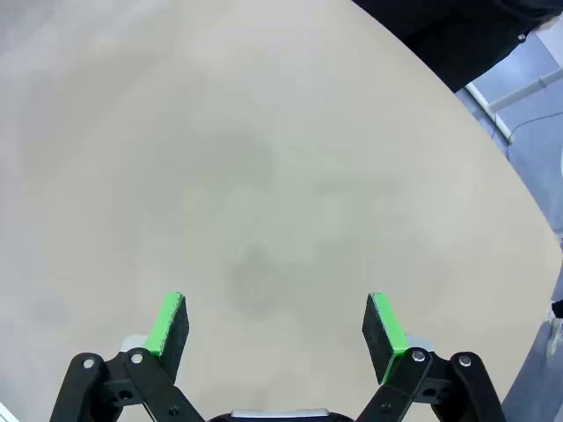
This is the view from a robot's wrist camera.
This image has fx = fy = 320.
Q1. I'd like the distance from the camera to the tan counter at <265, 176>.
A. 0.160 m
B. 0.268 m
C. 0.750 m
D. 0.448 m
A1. B

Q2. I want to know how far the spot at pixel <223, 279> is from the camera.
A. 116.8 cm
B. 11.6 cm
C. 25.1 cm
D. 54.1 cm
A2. C

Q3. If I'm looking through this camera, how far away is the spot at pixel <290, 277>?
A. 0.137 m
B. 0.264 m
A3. B

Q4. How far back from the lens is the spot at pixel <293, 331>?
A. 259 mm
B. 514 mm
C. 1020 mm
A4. A

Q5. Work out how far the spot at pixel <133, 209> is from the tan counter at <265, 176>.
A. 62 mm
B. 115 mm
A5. B

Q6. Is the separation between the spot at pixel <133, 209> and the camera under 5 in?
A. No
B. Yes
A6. A

